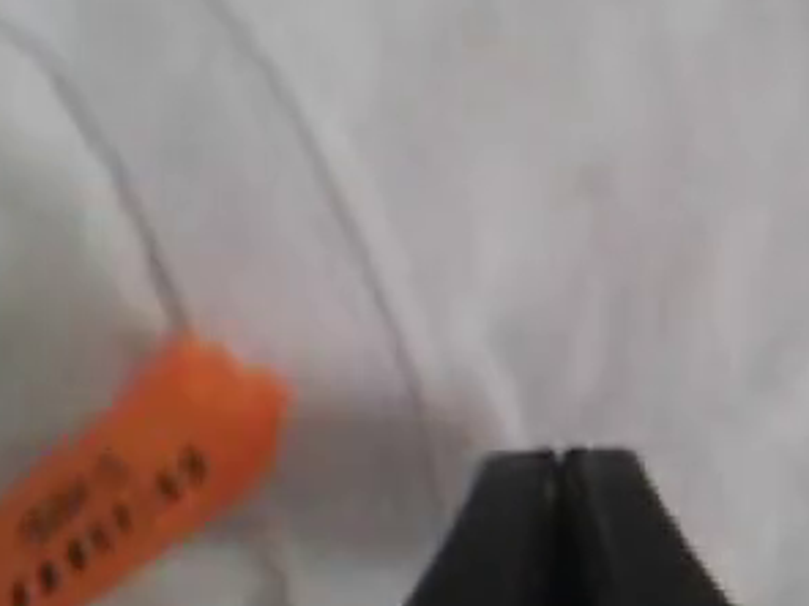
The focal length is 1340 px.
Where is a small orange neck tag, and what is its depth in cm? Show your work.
Pixel: (181, 446)
Endpoints: (58, 448), (156, 555)
Span in pixels = sqrt((156 - 58)**2 + (555 - 448)**2) = 145 px
True span ~ 1.5 cm
Depth = focal length * true span / span in pixels = 1340 * 1.5 / 145 = 13.9 cm
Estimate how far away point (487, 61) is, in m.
0.122
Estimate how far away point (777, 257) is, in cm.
12.6
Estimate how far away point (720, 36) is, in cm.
12.0
